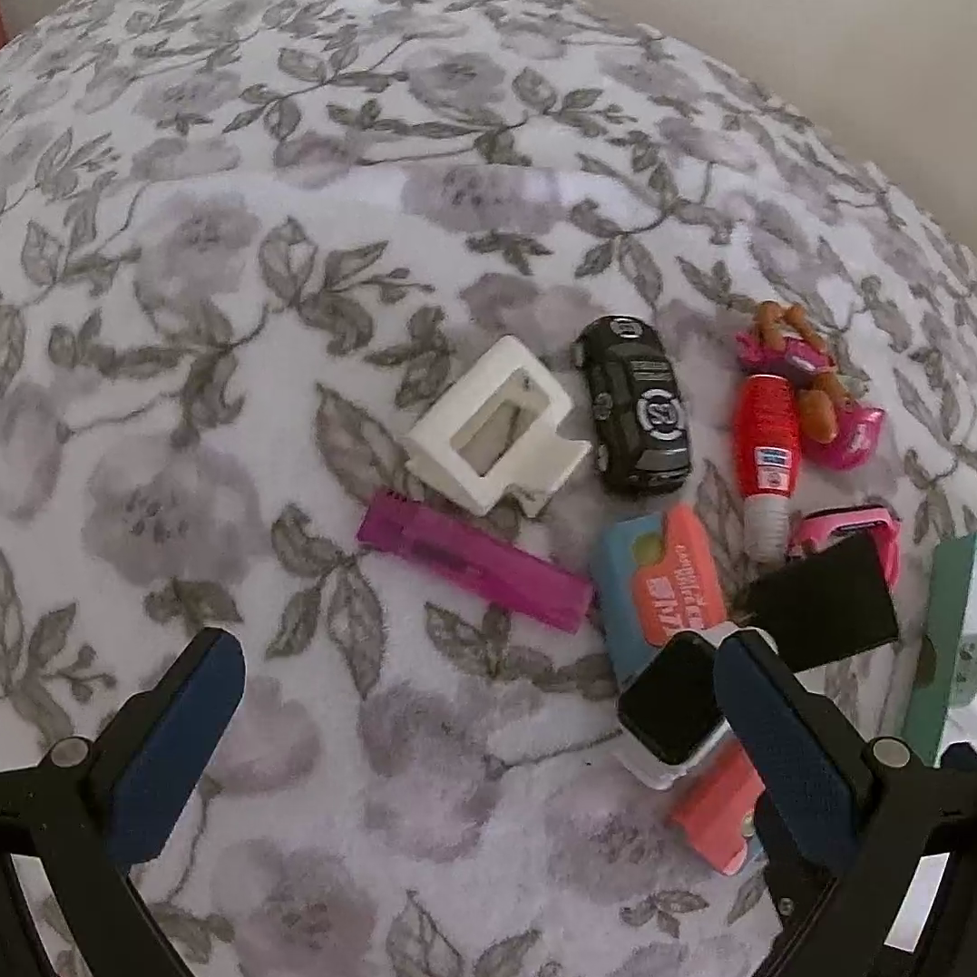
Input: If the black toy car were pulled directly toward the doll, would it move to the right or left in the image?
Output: right
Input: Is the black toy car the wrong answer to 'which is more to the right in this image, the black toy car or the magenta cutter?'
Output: no
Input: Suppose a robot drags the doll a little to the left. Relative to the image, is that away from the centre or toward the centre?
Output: toward the centre
